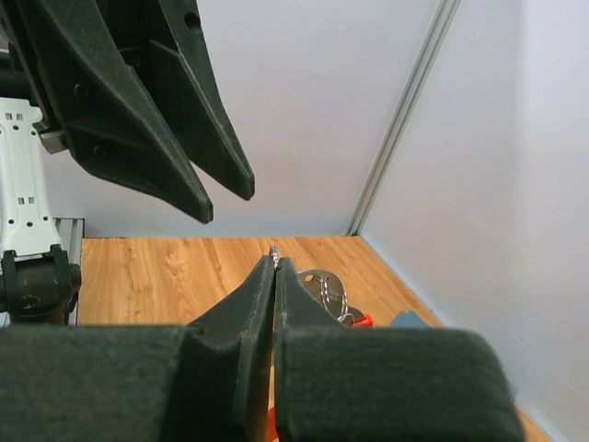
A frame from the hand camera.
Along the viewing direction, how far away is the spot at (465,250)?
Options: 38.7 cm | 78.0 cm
78.0 cm
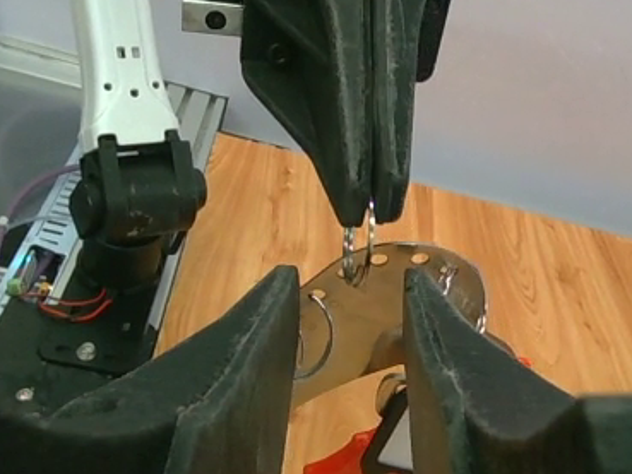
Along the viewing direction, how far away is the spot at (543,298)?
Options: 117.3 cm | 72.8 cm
72.8 cm
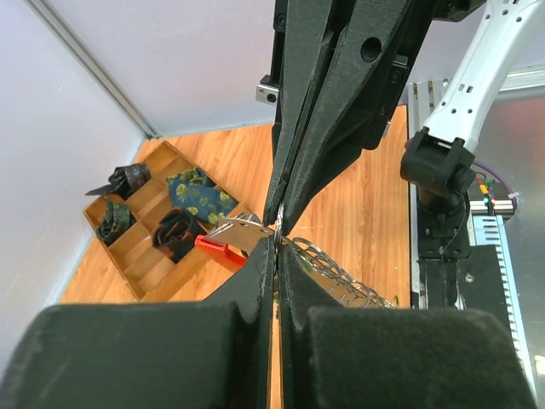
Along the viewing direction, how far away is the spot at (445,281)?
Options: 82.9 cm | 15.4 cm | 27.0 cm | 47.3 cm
47.3 cm
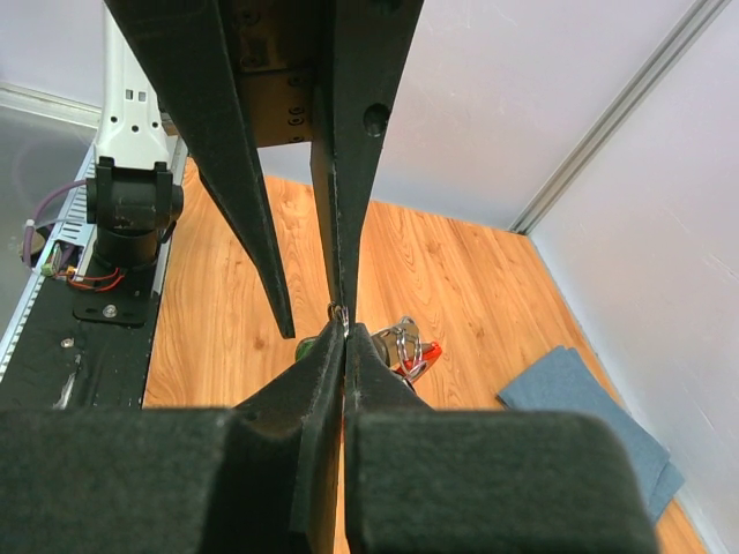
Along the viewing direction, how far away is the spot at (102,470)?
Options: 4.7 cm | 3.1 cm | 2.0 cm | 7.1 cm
3.1 cm
